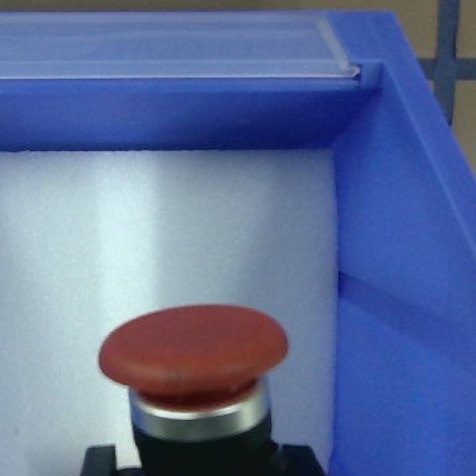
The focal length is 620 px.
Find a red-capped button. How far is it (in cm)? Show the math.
Location: (193, 348)
Edges: (99, 357), (284, 357)
Apparent size = 284 − 99 = 185 px
Real size ≈ 4.3 cm
Depth = focal length × real size / apparent size = 620 × 4.3 / 185 = 14.4 cm
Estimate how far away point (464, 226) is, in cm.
18.0
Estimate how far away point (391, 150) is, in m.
0.218
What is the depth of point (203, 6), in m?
0.280
